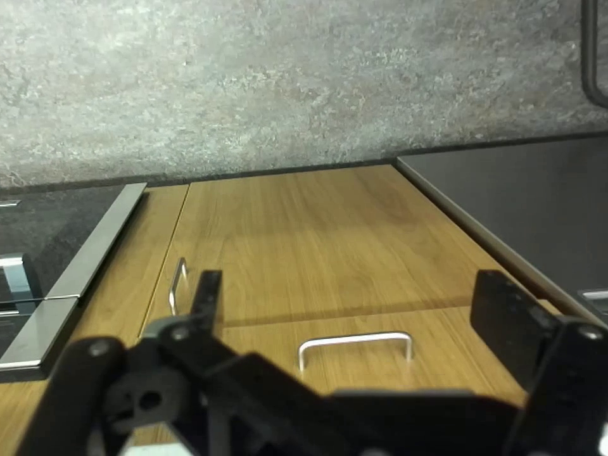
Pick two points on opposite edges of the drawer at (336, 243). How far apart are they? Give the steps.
Actual size ≈ 45.3 cm
Opposite edges: (166, 258), (463, 232)
Size in the image = √((463 - 166)² + (258 - 232)²) = 298 px
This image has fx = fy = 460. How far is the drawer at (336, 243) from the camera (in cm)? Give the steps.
Depth = focal length × actual size / size in the image = 460 × 45.3 / 298 = 69.9 cm
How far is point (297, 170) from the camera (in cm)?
121.5
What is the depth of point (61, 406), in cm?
9.0
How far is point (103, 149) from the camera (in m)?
1.19
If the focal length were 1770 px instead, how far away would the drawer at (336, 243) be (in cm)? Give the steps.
Depth = focal length × actual size / size in the image = 1770 × 45.3 / 298 = 269.1 cm
